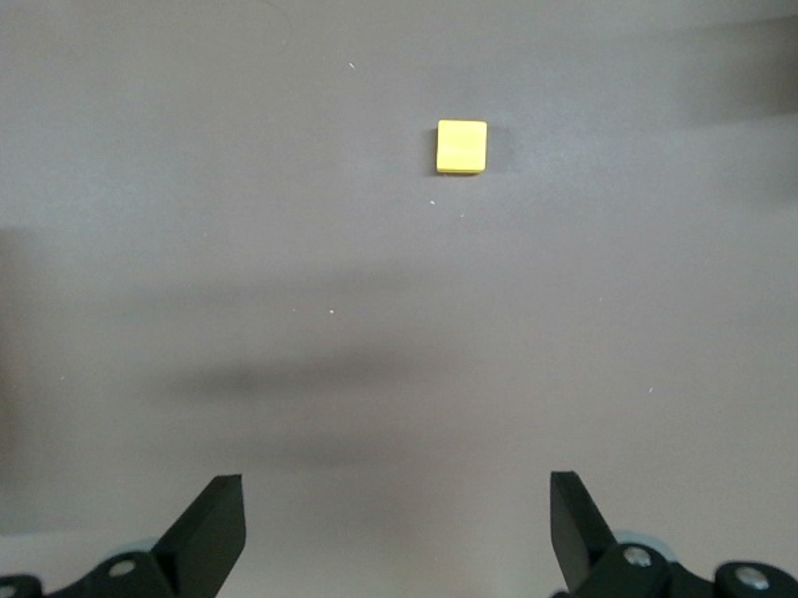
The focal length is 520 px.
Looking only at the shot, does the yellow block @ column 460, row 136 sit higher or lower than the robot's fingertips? Higher.
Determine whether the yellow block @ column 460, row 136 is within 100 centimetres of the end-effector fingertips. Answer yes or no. Yes.
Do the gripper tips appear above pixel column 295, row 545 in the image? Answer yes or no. Yes.
